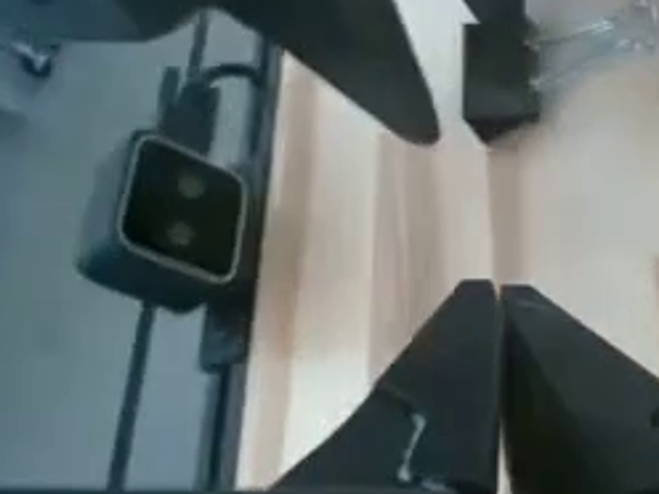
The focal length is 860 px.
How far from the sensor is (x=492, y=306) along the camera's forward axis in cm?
9.7

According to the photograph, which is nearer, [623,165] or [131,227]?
[623,165]

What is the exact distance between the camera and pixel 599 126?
0.705ft

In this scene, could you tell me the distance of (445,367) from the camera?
0.263 feet

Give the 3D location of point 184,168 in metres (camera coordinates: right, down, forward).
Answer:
(-0.048, -0.027, 0.293)

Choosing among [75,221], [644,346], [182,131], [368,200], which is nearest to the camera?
[644,346]

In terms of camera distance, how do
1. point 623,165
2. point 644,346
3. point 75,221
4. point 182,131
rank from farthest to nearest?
point 75,221 → point 182,131 → point 623,165 → point 644,346

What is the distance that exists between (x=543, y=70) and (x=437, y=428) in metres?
0.19

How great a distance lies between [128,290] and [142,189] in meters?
0.03

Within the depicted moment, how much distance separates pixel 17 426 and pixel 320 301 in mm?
2259

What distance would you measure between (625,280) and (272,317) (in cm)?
12.8

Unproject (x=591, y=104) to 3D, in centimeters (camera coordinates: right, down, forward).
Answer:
(6.9, -3.7, 21.9)

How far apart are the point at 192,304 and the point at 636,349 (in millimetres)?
152

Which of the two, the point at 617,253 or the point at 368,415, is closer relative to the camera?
the point at 368,415

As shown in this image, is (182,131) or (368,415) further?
(182,131)

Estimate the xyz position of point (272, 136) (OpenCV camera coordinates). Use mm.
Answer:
(-21, -42, 329)

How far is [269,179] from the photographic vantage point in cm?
32.0

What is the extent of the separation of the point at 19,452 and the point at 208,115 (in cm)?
216.3

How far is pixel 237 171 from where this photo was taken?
31.1 centimetres

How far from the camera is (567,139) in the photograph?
0.725 ft

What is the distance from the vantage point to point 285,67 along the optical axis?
344mm

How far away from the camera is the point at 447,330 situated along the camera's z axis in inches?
3.54

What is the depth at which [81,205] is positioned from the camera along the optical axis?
261.5cm
